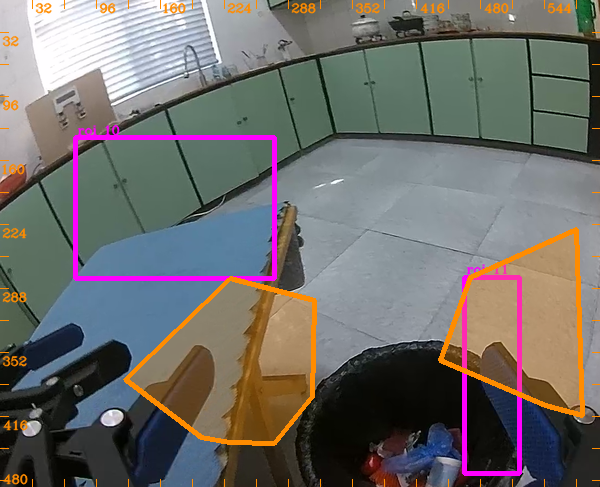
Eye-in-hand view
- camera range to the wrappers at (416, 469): 0.46 meters.
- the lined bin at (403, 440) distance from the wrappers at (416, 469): 0.10 meters.
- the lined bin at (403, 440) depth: 0.56 meters.
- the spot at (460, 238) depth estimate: 1.20 meters.
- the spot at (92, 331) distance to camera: 0.47 meters.
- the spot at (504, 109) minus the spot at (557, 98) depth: 0.30 meters.
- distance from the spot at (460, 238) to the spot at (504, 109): 1.12 meters.
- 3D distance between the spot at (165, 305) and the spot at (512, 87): 2.08 meters.
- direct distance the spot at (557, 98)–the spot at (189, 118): 2.22 meters.
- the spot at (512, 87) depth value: 1.53 meters.
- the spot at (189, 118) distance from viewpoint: 1.89 meters.
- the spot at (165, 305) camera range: 0.46 meters.
